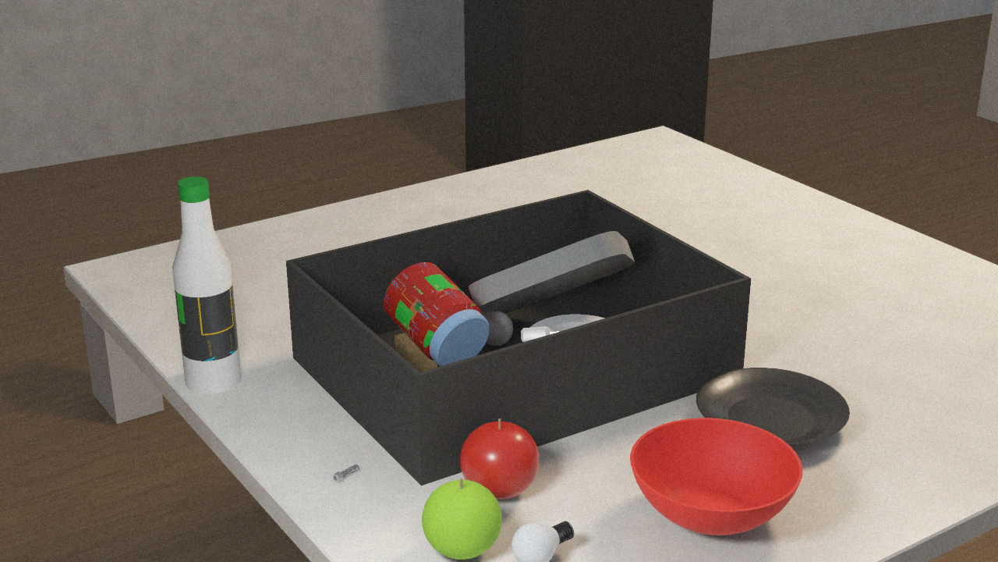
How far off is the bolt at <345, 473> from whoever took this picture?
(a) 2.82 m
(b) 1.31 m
(b) 1.31 m
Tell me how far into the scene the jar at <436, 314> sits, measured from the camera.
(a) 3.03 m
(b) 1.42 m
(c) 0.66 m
(b) 1.42 m
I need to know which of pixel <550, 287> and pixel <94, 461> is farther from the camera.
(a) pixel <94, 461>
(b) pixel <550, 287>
(a) pixel <94, 461>
